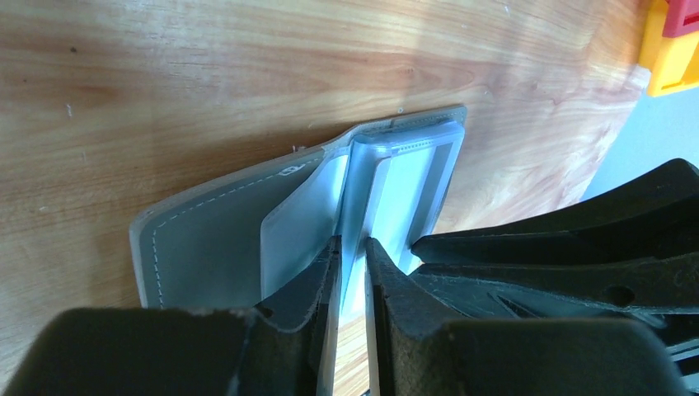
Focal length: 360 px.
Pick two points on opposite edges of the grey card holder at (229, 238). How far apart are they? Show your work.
Physical size ≈ 13.0 cm
Opposite edges: (141, 300), (447, 183)
Size in the image = √((447 - 141)² + (300 - 183)²) = 328 px
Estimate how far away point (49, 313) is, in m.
0.09
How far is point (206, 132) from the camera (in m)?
0.10
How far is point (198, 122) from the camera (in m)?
0.09
